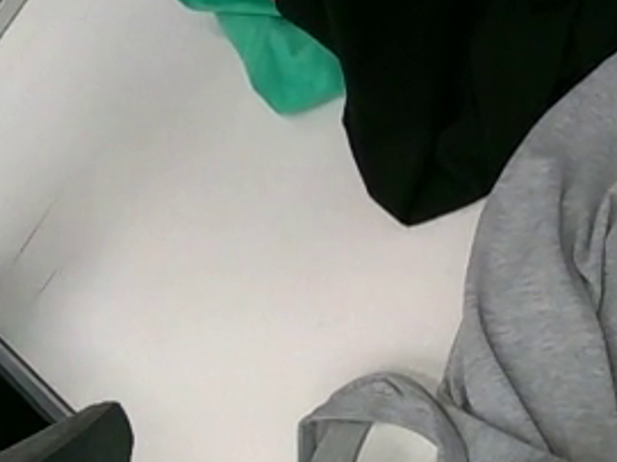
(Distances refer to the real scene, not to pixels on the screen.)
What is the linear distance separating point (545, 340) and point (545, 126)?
12.8 centimetres

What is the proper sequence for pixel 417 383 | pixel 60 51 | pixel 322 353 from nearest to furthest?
pixel 417 383 → pixel 322 353 → pixel 60 51

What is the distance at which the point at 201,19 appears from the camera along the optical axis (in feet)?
2.091

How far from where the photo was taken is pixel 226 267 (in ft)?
1.765

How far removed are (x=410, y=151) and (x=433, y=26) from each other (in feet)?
0.210

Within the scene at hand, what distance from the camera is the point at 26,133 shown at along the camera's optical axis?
0.687 meters

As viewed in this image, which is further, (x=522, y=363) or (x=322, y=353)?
(x=322, y=353)

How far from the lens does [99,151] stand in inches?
25.08

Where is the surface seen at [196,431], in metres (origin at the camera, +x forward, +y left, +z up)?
(0.501, 0.063, -0.114)

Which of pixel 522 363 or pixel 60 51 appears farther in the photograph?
pixel 60 51

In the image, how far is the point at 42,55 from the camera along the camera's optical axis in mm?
715

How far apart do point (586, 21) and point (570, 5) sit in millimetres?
11

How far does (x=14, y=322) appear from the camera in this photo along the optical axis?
2.008ft

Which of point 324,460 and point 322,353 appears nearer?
point 324,460

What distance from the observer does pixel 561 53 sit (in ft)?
1.488

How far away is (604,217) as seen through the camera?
0.390 meters

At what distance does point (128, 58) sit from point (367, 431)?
0.348 m

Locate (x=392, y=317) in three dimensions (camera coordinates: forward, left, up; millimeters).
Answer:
(467, -45, -46)

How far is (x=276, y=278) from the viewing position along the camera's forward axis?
1.693 feet

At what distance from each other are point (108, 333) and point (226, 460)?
0.130m

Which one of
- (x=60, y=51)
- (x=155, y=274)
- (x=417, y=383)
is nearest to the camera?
(x=417, y=383)

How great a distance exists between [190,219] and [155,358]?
90 mm

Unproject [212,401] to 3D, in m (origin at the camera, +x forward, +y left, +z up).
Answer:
(0.503, 0.054, -0.097)
